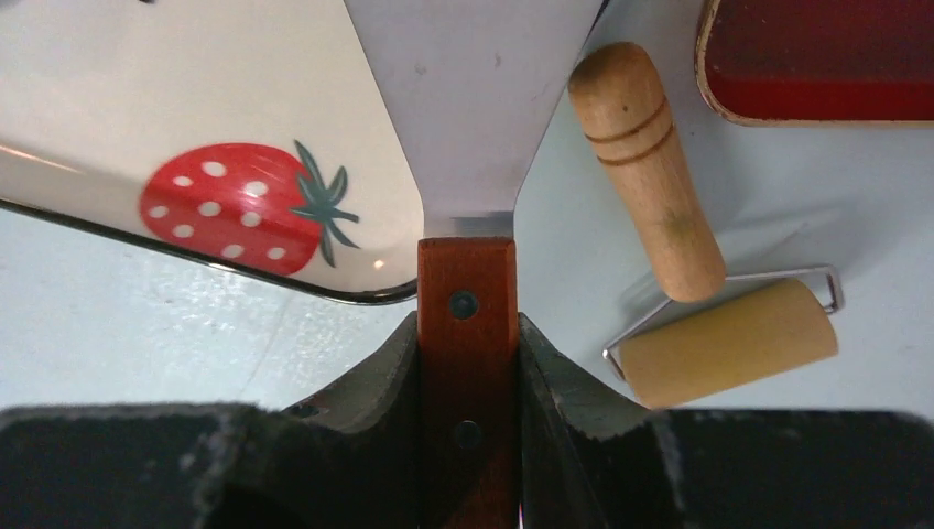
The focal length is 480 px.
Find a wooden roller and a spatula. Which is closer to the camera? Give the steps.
Wooden roller: at (614, 85), depth ≈ 14.9 cm
Spatula: at (471, 60), depth ≈ 9.8 cm
Depths: 9.8 < 14.9
Closer to the camera: spatula
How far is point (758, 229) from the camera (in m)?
0.218
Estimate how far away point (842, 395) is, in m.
0.312
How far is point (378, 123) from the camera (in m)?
0.177
